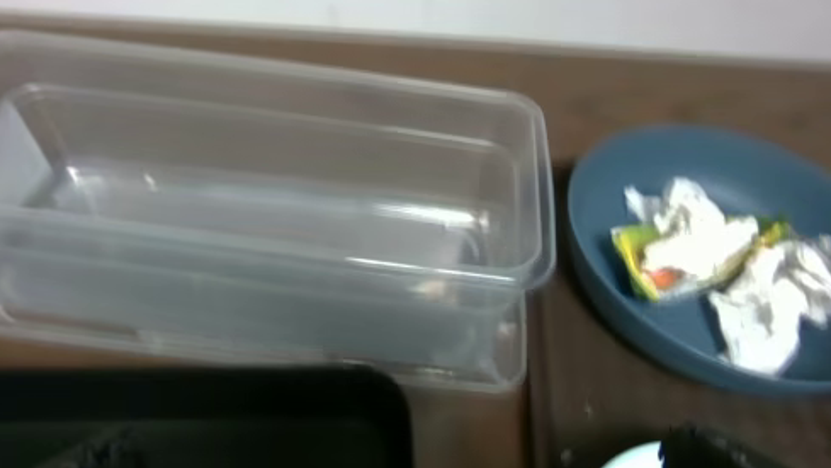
Query: Would lifting the white tissue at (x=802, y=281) straight up in the picture leave it on the left side of the image?
Result: no
Query: To come at the white tissue from its side facing the gripper, should you approach it from its left or right, in the camera's view?
Result: left
